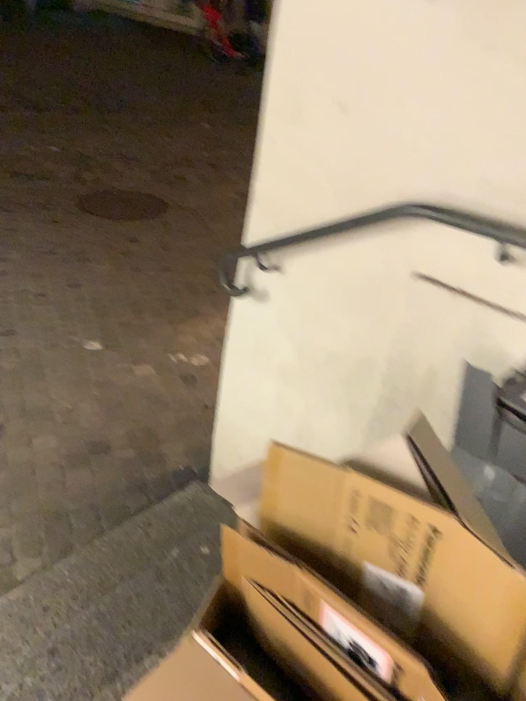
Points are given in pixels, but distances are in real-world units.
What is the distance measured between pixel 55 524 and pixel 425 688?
1760 mm

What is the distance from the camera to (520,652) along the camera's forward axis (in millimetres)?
791

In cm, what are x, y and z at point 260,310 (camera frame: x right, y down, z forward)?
(-1, -12, 195)

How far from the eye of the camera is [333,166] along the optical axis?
165 centimetres

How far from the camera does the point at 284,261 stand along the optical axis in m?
1.81

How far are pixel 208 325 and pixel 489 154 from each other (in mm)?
2426

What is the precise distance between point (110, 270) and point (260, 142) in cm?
273

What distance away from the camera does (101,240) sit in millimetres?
4839

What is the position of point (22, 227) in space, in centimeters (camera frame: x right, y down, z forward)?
(-181, -92, 488)

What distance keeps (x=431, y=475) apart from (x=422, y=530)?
13 centimetres

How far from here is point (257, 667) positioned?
1028mm

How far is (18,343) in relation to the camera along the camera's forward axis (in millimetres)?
3345

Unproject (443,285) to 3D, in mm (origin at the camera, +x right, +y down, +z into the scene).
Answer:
(414, -148, 1489)

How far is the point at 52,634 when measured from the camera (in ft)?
5.58

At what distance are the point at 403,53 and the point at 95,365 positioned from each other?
2.27 metres

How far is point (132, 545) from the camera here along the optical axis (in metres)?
2.11

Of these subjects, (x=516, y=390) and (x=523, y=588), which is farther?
(x=516, y=390)

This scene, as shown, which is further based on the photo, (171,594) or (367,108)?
(171,594)

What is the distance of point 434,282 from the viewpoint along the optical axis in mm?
1503

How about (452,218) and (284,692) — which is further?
(452,218)

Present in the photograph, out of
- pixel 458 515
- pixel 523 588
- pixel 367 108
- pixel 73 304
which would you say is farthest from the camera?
pixel 73 304

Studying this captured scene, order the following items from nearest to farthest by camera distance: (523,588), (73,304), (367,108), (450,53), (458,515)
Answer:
(523,588), (458,515), (450,53), (367,108), (73,304)

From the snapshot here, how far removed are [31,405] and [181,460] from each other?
2.51 ft
